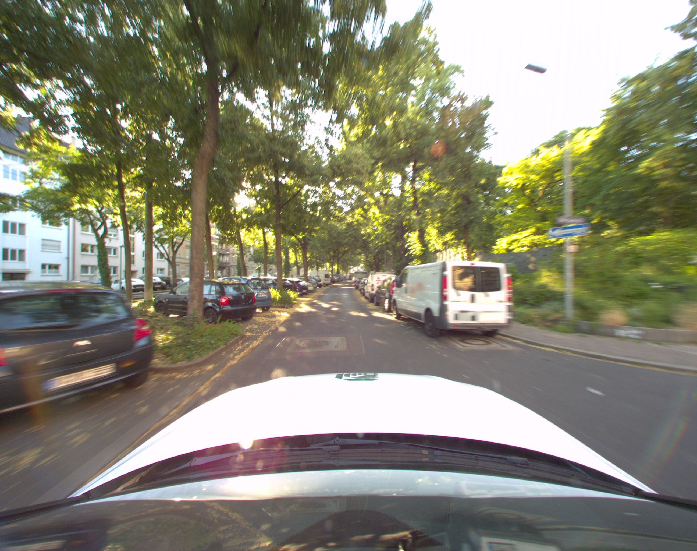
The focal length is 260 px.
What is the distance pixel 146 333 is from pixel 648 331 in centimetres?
984

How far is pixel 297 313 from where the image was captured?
39.1 ft

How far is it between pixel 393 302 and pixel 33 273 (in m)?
41.1

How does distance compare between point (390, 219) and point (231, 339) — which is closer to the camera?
point (231, 339)

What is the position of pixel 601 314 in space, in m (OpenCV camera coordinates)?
(6.26, 1.02, 6.58)

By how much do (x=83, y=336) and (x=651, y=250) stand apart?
56.3ft

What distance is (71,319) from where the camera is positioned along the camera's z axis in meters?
3.76

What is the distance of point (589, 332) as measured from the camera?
6.66 metres

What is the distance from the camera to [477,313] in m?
6.27

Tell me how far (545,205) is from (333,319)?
36486 millimetres

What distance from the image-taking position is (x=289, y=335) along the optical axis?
7387mm

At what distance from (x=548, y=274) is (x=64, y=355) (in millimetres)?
12974

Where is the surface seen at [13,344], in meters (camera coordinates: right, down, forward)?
(-3.34, 0.68, 2.56)

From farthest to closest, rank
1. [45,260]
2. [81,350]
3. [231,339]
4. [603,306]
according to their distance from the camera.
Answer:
[45,260], [603,306], [231,339], [81,350]

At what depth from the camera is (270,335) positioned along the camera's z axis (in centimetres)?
736

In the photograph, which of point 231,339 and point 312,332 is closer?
point 231,339

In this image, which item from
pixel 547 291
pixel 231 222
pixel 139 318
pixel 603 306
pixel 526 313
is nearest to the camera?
pixel 139 318

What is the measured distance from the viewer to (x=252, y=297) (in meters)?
9.09

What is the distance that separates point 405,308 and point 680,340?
20.2ft

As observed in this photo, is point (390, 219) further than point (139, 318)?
Yes

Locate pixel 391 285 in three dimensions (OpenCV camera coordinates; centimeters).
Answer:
(168, 50, 1151)

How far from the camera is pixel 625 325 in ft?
20.4

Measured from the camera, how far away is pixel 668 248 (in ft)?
33.2
